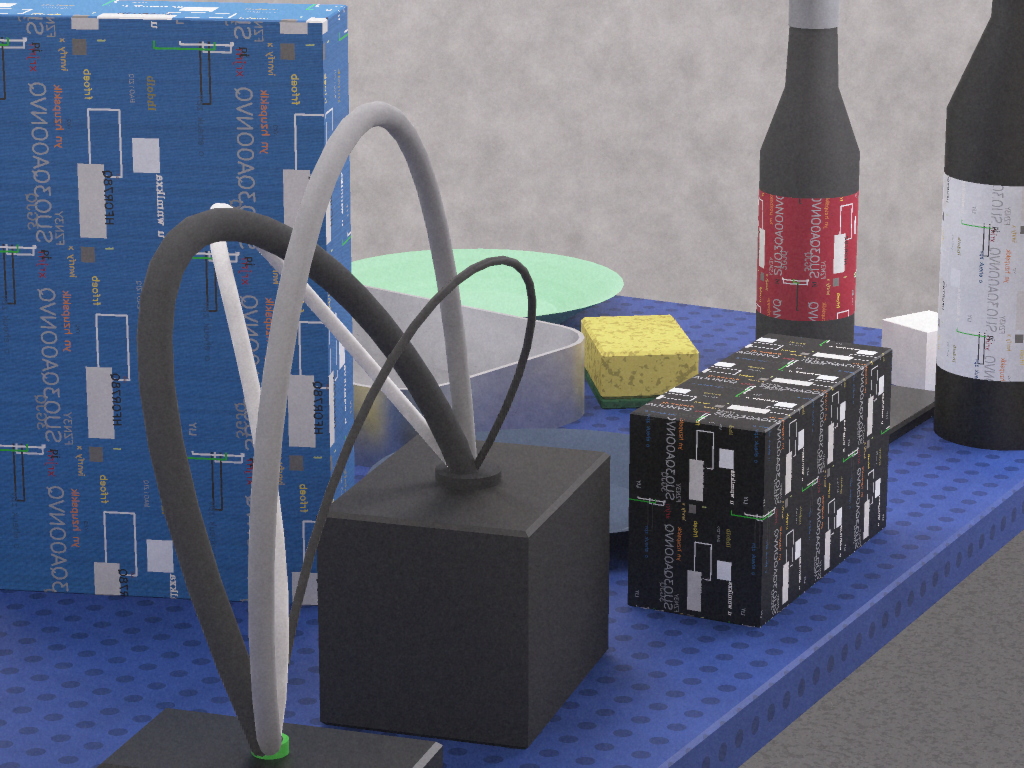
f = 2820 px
depth at pixel <345, 429>:
134 centimetres
d(the bottle located at <809, 191>, pixel <410, 747>):
74 centimetres
the sponge located at <636, 358> camera depth:
165 centimetres
real distance the sponge located at <636, 358> to the box located at <757, 477>:
37 centimetres
